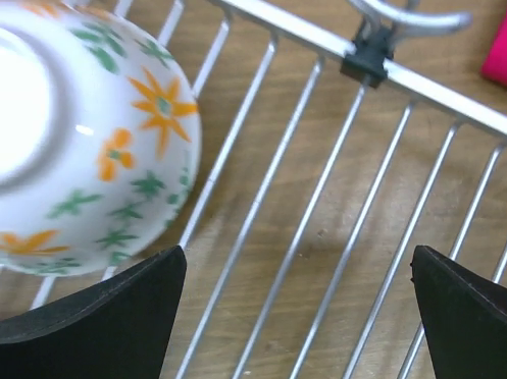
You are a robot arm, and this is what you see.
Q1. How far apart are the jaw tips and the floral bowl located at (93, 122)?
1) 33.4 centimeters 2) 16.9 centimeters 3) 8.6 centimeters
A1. 3

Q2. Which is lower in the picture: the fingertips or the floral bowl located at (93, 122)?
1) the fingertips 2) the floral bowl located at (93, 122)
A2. 1

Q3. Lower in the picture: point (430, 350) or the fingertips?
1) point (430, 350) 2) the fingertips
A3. 1

